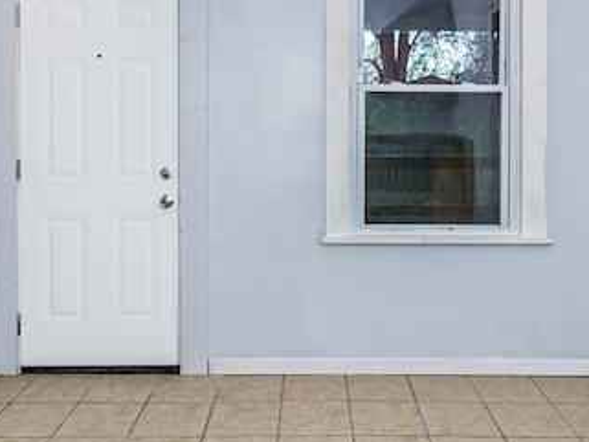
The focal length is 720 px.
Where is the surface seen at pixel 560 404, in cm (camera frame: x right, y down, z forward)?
(123, 85, 339)

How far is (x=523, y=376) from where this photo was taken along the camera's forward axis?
376 centimetres

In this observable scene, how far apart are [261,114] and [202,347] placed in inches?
49.1

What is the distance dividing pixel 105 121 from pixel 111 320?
1031mm

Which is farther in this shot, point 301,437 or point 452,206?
point 452,206

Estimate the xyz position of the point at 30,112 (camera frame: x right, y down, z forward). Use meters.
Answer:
(-1.37, -0.56, 3.70)

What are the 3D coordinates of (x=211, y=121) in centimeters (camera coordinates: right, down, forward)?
(-43, -51, 371)

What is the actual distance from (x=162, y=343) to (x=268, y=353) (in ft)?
1.83

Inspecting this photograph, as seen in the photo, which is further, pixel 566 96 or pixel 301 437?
pixel 566 96

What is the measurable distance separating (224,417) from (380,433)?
69cm

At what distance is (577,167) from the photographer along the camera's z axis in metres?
3.72

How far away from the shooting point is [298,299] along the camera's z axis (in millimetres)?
3772

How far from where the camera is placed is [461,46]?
12.3 ft

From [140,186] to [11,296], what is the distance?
881 millimetres

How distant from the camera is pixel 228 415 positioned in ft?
10.6

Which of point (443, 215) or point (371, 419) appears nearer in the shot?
point (371, 419)

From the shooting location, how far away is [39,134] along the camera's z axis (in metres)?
3.70

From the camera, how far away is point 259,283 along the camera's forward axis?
12.4 ft

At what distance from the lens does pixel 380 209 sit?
3.80 meters

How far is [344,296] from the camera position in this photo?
3.77m

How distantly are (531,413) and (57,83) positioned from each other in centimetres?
280
